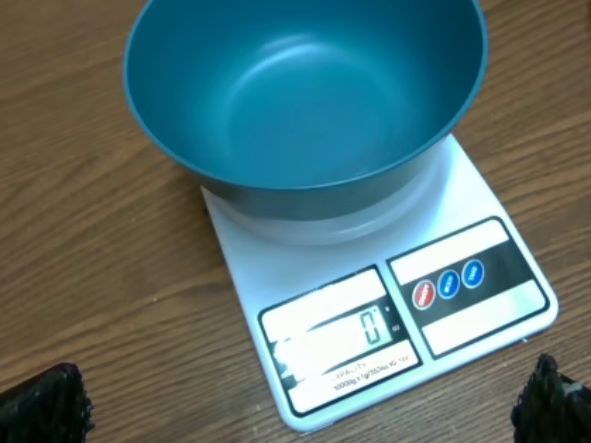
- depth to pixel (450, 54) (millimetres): 231
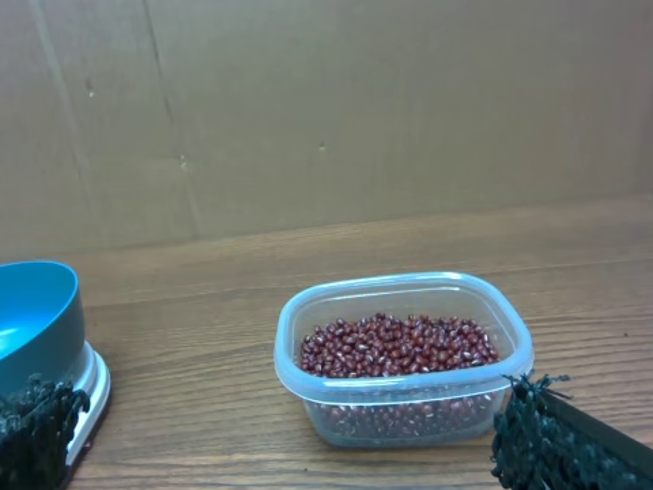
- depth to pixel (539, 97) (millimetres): 576
